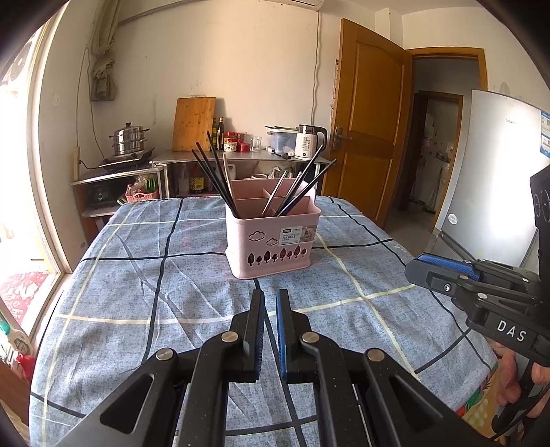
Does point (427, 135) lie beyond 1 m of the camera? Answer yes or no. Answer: Yes.
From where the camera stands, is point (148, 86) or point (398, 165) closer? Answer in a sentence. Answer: Between point (148, 86) and point (398, 165), the one closer to the camera is point (148, 86).
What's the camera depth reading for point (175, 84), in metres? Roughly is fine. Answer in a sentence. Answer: The range from the camera to point (175, 84) is 1.2 m.
